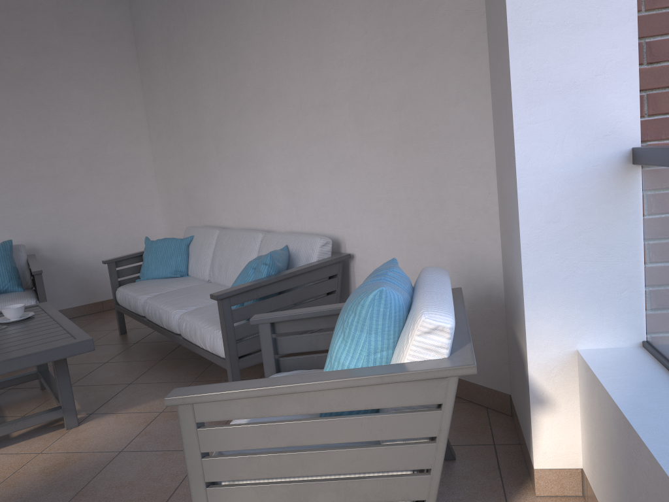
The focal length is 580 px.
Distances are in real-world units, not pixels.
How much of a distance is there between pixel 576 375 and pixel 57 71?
5004 mm

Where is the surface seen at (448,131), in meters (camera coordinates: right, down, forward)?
(0.49, -0.51, 2.49)

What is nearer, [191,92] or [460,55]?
[460,55]

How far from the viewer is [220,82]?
417cm

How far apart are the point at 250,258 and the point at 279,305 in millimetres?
823

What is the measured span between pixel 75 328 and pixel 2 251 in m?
2.17

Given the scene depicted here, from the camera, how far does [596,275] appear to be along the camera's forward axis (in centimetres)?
176

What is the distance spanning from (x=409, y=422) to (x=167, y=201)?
15.0 ft

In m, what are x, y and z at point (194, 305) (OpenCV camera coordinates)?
(-0.84, 0.33, 3.49)

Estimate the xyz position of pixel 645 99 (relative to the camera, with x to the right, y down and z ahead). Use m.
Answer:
(0.89, -0.43, 1.66)

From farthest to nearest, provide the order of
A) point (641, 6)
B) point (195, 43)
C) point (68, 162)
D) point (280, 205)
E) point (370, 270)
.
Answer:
1. point (68, 162)
2. point (195, 43)
3. point (280, 205)
4. point (370, 270)
5. point (641, 6)

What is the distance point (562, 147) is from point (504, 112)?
283 millimetres

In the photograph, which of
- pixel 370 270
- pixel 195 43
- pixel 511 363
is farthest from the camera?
pixel 195 43

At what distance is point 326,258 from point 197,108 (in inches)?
83.5

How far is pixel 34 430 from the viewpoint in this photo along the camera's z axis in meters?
2.89

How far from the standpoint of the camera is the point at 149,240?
456 centimetres

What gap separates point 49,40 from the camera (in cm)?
506

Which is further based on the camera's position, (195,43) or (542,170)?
(195,43)

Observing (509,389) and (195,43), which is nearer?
(509,389)

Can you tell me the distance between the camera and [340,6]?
2931 mm

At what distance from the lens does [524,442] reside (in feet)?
6.85

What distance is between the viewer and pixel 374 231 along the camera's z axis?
3028 millimetres

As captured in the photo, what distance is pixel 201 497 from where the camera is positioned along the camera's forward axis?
156 cm
